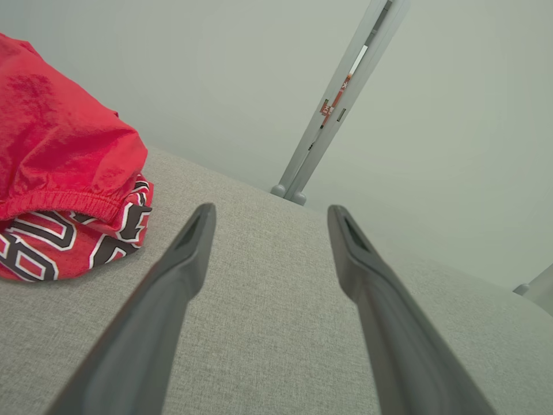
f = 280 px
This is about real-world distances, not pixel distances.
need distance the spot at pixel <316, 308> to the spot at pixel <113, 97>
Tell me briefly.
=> Straight line: 677 mm.
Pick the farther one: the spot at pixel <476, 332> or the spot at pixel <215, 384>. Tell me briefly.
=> My answer is the spot at pixel <476, 332>.
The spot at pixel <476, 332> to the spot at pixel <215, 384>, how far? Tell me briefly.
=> Estimated: 369 mm.
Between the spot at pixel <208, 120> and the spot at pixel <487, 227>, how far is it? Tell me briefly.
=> That's roughly 890 mm.
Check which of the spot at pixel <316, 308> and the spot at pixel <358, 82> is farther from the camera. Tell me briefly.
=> It's the spot at pixel <358, 82>.
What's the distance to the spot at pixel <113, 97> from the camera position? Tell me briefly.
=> It's about 653 mm away.
